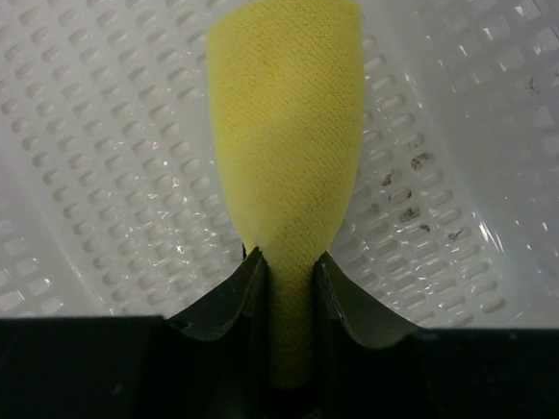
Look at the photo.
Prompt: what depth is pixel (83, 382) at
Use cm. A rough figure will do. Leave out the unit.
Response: 3

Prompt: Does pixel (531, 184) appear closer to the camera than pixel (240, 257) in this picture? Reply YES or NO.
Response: YES.

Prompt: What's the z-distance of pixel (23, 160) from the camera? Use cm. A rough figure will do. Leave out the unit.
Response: 19

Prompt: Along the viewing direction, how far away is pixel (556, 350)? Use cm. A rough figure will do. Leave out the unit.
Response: 3

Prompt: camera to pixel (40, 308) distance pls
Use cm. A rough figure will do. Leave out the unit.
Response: 17

